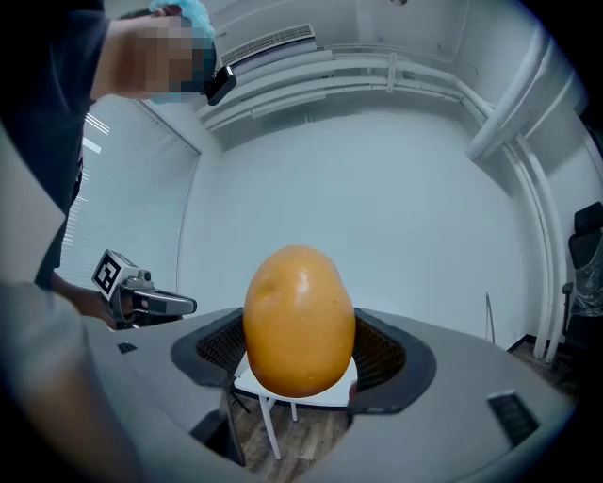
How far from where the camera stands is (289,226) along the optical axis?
1147mm

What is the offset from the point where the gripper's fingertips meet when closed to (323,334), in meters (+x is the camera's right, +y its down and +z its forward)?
(0.021, 0.008, -0.028)

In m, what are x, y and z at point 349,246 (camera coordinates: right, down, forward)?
(0.349, 0.063, 1.009)

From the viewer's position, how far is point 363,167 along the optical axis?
1.126 meters

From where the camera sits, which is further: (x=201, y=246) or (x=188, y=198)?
(x=201, y=246)

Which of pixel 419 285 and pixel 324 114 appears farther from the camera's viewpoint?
pixel 324 114

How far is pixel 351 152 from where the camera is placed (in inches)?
46.77

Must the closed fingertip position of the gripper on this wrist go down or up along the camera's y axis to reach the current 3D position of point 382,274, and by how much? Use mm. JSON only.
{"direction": "down", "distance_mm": 209}

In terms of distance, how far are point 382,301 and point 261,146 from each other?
1941 mm

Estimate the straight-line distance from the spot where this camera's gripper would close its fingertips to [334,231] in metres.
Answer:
0.992

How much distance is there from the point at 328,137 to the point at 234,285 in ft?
5.593

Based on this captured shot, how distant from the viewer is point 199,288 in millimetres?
1172

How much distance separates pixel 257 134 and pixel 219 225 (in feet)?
4.189

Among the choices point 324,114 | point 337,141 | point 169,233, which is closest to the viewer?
point 169,233

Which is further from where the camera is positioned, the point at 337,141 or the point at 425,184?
the point at 337,141

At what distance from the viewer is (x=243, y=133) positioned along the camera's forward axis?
5.432 ft

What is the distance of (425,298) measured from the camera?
0.793m

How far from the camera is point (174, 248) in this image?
0.988m

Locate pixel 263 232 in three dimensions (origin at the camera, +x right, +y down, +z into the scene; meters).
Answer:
(-0.325, -0.047, 1.188)

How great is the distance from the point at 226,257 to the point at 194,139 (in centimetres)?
138.0

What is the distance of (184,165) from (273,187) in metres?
0.983

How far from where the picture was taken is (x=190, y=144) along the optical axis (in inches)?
44.84

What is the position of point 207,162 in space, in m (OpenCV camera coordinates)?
(-1.108, -0.891, 1.387)

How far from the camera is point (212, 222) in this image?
1358 millimetres

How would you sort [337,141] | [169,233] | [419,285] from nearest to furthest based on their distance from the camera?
[419,285] < [169,233] < [337,141]

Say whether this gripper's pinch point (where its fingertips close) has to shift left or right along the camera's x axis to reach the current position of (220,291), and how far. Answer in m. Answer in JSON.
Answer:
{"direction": "left", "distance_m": 0.726}

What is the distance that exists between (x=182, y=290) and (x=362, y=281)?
4.763 ft
